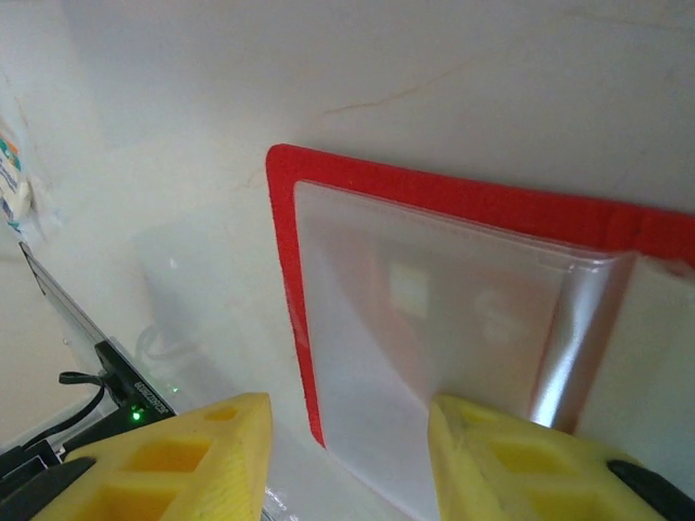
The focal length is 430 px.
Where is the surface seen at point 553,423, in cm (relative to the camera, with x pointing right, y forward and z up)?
(3.9, 7.9, -3.1)

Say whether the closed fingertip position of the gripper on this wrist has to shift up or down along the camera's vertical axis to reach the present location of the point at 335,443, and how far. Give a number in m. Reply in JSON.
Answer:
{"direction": "down", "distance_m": 0.028}

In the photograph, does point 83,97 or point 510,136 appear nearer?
point 510,136

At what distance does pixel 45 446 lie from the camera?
0.989ft

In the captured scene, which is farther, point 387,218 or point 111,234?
point 111,234

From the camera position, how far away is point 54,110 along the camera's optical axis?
21.9 cm

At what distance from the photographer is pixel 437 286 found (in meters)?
0.08

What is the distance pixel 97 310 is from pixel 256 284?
0.970 ft

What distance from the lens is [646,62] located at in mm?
53

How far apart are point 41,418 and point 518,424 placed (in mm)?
718

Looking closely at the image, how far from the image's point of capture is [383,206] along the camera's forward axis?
84 millimetres

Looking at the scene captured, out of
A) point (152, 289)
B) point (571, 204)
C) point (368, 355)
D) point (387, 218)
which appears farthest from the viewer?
point (152, 289)

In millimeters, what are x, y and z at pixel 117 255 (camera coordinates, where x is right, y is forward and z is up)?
(-136, 254, 3)

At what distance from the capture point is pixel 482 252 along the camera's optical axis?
73 millimetres

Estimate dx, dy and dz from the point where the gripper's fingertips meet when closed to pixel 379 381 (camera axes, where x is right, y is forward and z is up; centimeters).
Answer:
(0.7, 1.5, 0.3)

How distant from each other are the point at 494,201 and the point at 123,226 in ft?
0.68

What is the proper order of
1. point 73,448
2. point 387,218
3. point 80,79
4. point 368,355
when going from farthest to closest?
point 73,448, point 80,79, point 368,355, point 387,218

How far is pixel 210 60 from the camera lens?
0.11 meters

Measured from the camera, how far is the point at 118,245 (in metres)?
0.24

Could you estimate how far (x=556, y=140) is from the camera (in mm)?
64

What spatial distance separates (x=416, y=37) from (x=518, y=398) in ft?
0.22

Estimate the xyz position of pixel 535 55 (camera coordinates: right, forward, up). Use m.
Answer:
(0.028, 0.061, 0.030)

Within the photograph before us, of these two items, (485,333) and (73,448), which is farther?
(73,448)

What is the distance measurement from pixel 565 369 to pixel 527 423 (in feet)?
0.04

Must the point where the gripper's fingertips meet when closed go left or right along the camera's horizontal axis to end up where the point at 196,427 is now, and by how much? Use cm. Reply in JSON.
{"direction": "left", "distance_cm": 2.7}

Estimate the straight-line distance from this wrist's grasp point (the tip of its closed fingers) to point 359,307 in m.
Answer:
0.02

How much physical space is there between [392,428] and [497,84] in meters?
0.09
